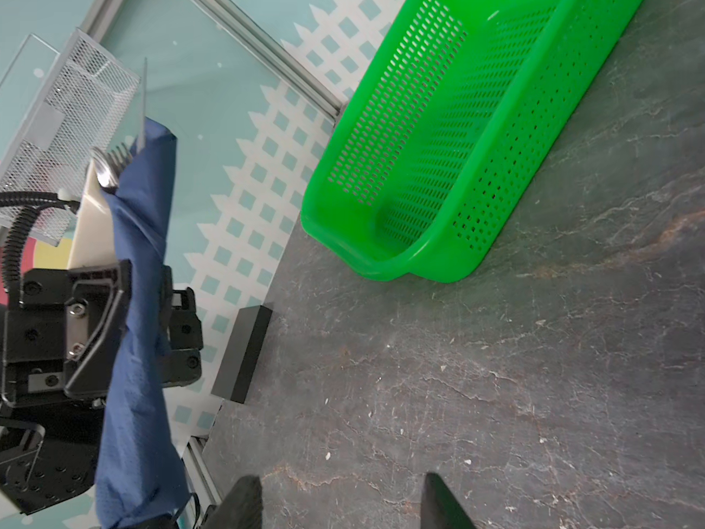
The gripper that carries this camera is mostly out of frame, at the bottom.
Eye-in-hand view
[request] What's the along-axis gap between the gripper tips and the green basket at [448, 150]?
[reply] Ignoring sideways offset, the green basket at [448, 150] is ahead of the fingertips along the tool axis by 0.388 m.
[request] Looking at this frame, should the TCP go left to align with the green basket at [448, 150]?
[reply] no
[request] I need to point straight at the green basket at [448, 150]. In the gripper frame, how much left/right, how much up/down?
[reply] Aligning the claw with the green basket at [448, 150] in the gripper's frame takes 0.132 m to the right and 0.035 m up.
